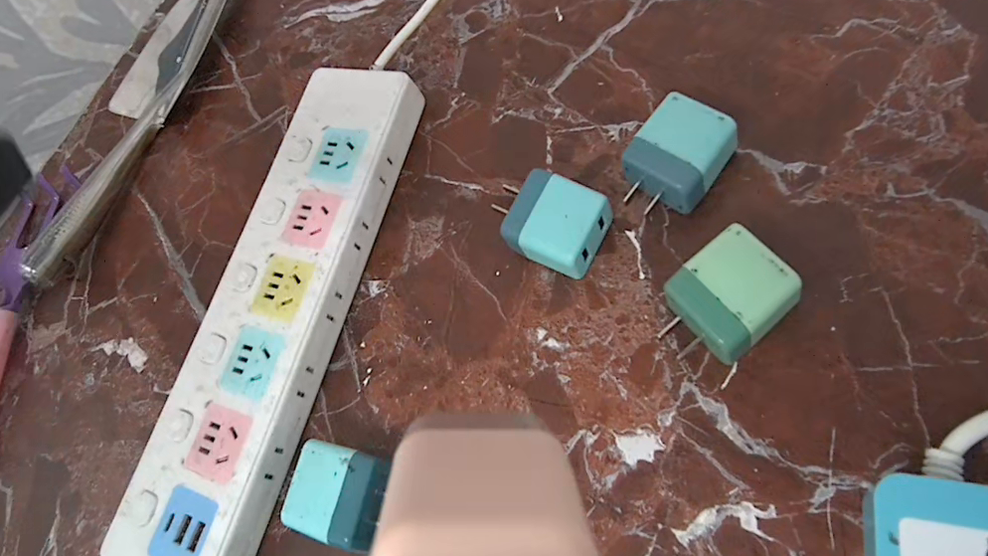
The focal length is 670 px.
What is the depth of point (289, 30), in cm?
54.1
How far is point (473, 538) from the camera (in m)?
0.073
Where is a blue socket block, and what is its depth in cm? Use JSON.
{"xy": [555, 226], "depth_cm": 34.5}
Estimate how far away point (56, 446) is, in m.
0.445
